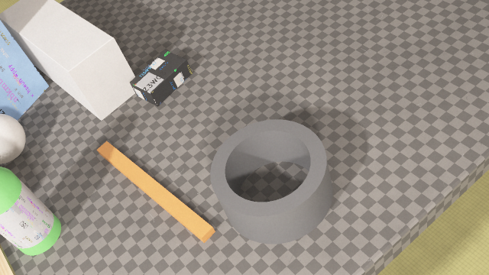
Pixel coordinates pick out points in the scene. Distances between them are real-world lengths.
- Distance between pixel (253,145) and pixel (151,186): 4 inches
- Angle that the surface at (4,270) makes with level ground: 1 degree
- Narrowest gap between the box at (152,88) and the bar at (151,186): 3 inches
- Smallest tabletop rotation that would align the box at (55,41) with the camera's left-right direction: 46 degrees
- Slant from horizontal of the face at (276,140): 90 degrees
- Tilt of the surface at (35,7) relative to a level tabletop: 0 degrees
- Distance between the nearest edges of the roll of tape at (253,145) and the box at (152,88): 6 inches
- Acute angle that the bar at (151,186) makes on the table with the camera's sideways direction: 45 degrees
